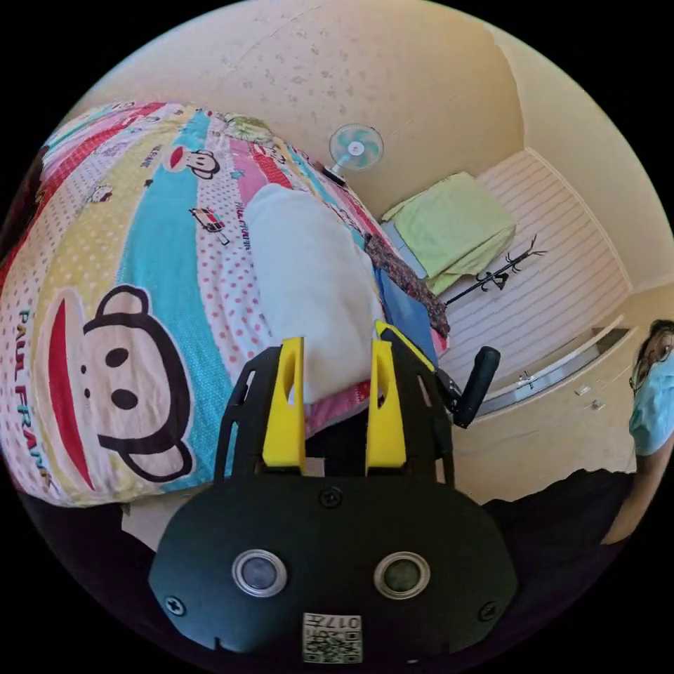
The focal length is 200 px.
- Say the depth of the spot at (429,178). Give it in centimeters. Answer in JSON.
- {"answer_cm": 150.5}
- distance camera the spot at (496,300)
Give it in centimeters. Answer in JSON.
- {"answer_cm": 167.1}
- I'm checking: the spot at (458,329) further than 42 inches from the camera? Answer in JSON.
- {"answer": true}
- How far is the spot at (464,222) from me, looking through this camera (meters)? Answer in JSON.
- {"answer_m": 1.501}
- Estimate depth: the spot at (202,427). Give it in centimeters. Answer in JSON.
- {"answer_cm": 14.0}
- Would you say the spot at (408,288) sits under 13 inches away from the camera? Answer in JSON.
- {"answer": false}
